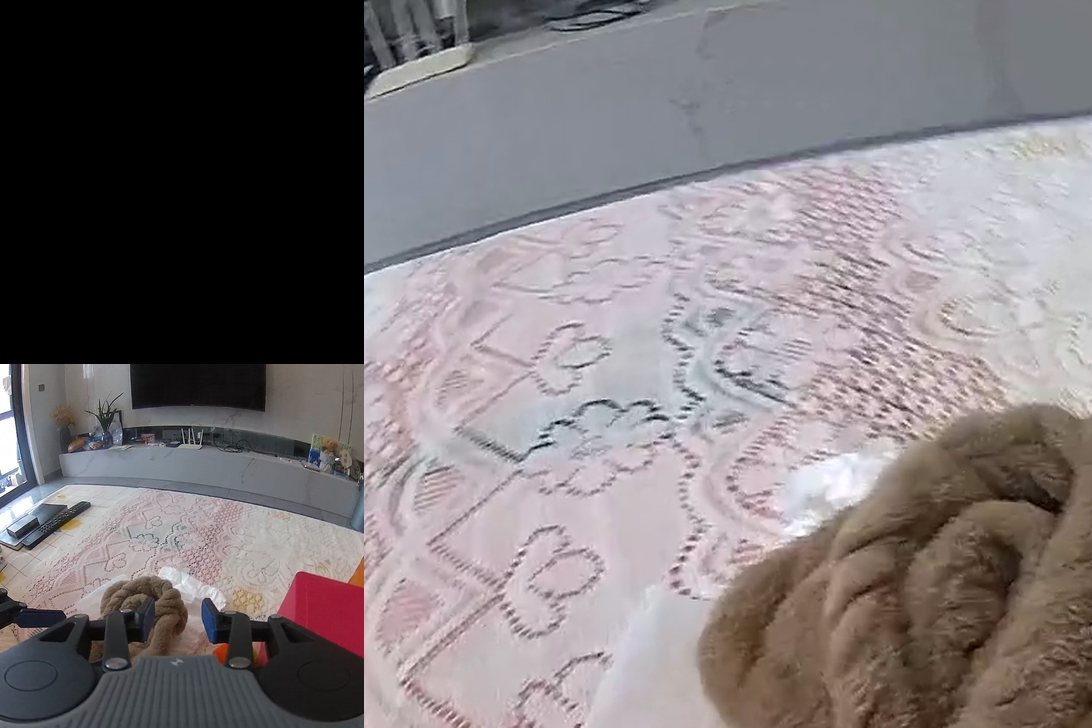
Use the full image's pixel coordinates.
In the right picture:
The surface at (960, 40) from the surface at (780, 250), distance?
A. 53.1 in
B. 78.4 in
A
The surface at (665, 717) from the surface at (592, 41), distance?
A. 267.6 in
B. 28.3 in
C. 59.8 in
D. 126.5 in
C
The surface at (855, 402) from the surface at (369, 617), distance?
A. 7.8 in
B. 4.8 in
A
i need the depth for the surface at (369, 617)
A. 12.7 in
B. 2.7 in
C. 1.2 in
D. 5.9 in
A
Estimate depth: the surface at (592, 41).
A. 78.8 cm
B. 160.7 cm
B
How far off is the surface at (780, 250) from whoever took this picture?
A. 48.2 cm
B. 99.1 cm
A
